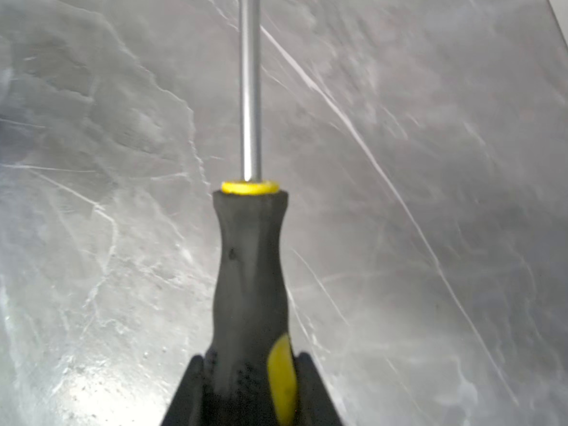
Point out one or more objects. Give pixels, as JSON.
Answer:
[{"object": "screwdriver", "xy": [247, 257]}]

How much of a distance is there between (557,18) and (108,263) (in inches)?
14.14

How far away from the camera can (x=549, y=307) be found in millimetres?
210

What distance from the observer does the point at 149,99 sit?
255 millimetres

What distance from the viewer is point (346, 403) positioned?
20.7 centimetres

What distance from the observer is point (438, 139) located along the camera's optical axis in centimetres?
23.2

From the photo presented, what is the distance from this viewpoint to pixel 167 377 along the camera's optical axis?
214 millimetres

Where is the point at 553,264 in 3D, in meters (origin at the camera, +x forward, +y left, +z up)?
(0.214, -0.156, -0.027)

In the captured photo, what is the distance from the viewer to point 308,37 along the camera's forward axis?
0.254 meters

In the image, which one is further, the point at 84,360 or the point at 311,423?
the point at 84,360

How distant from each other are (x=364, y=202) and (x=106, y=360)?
0.204 metres

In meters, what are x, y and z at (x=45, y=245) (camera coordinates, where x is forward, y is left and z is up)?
(0.237, 0.188, -0.024)

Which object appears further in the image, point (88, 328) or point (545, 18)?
point (545, 18)

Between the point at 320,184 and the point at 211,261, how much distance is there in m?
0.091

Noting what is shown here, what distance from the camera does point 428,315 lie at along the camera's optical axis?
0.698 ft

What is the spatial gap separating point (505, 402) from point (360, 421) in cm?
7.9

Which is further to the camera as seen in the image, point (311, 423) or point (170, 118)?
point (170, 118)

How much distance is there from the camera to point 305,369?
8.0 centimetres
